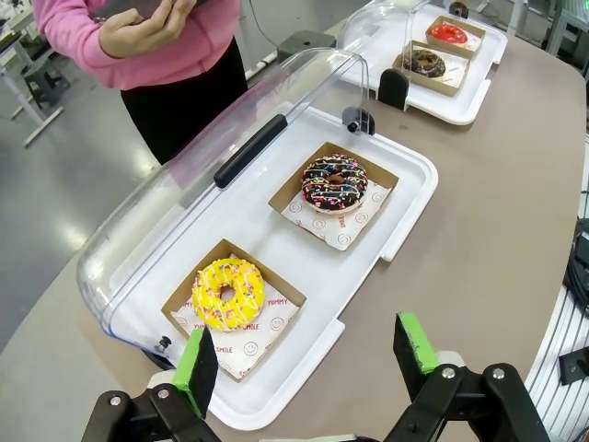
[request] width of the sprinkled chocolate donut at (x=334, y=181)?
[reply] 9.1 centimeters
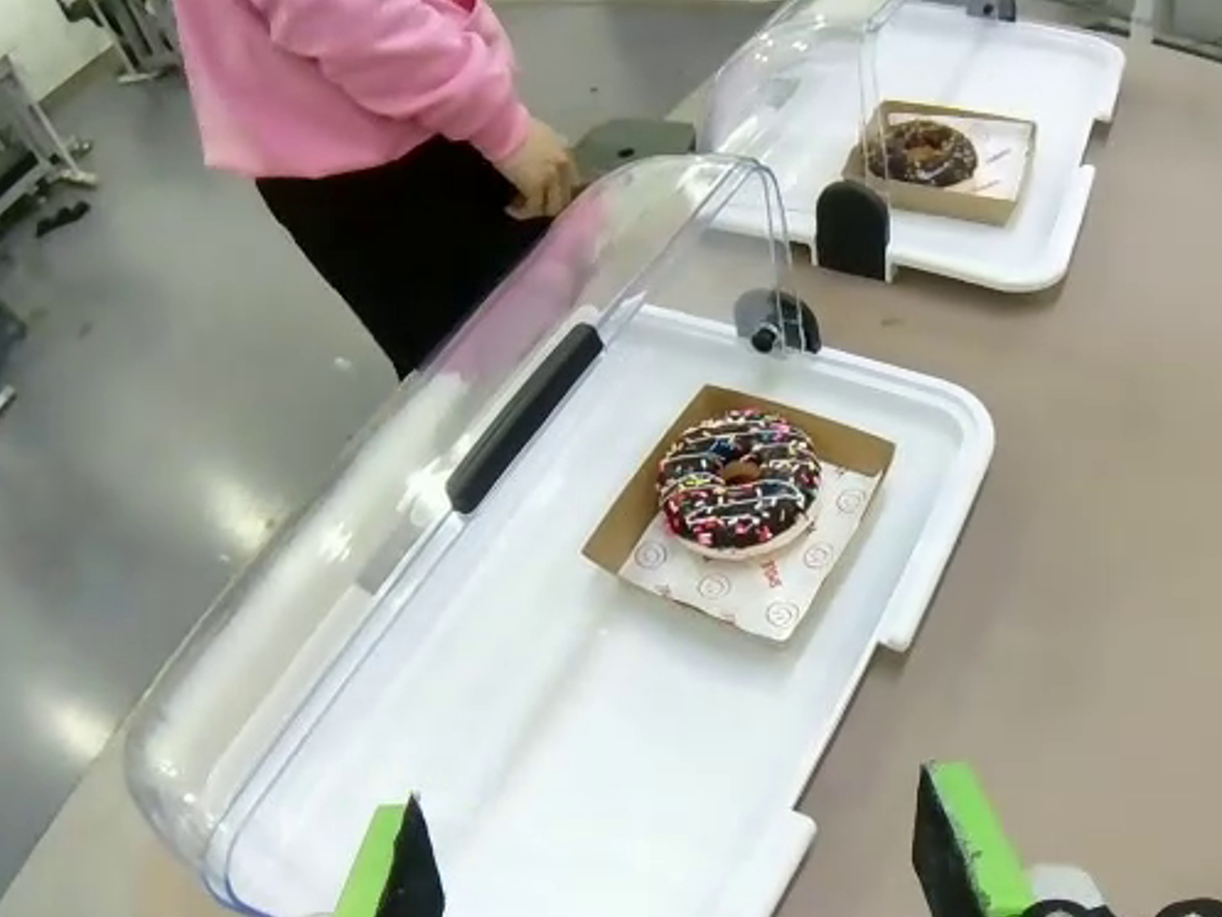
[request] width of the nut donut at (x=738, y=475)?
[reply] 8.9 centimeters
